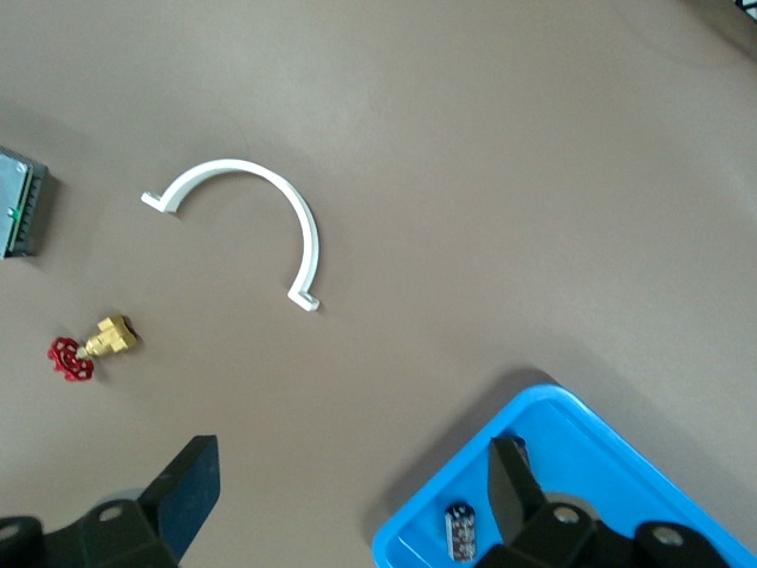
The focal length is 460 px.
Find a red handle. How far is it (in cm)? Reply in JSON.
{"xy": [71, 360], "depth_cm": 46.5}
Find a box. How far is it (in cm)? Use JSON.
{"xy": [21, 207], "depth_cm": 44.8}
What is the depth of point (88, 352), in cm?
46.7
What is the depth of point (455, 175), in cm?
43.2
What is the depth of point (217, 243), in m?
0.464
